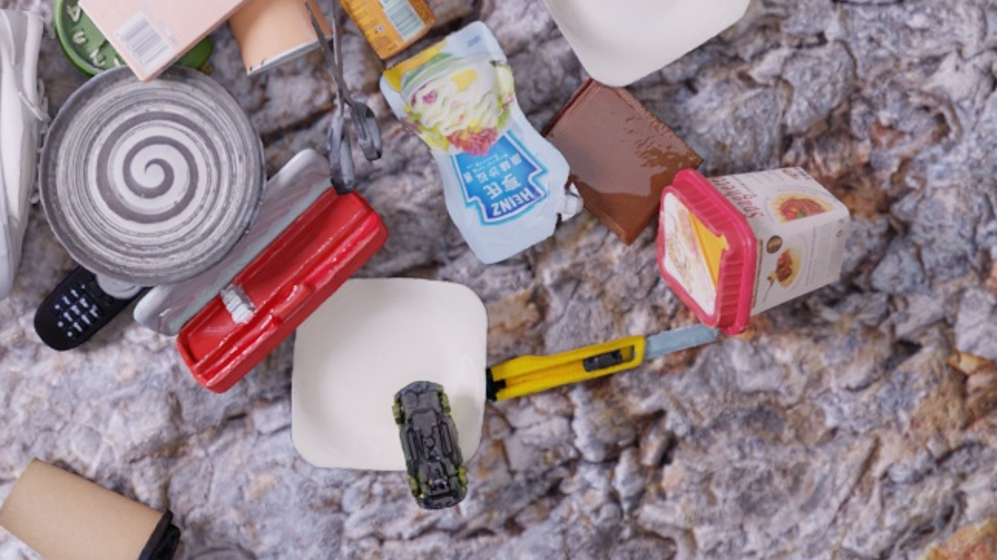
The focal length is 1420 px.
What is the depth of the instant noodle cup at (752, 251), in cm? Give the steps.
Edge pixels: (656, 247), (846, 247)
Real size across the view ≈ 15.6 cm
Apparent size = 846 − 656 = 190 px
Distance from the camera = focal length × real size ÷ apparent size = 1420 × 15.6 ÷ 190 = 116.6 cm
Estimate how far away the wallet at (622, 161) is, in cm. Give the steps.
Edge pixels: (552, 121), (656, 214)
Real size across the view ≈ 11.9 cm
Apparent size = √((656 − 552)² + (214 − 121)²) = 140 px
Distance from the camera = focal length × real size ÷ apparent size = 1420 × 11.9 ÷ 140 = 120.7 cm
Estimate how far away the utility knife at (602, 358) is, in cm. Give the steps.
Edge pixels: (487, 385), (717, 329)
Real size across the view ≈ 20.3 cm
Apparent size = √((717 − 487)² + (385 − 329)²) = 237 px
Distance from the camera = focal length × real size ÷ apparent size = 1420 × 20.3 ÷ 237 = 121.6 cm
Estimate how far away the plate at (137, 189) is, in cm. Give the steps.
Edge pixels: (38, 176), (265, 176)
Real size across the view ≈ 18.0 cm
Apparent size = 265 − 38 = 227 px
Distance from the camera = focal length × real size ÷ apparent size = 1420 × 18.0 ÷ 227 = 112.6 cm
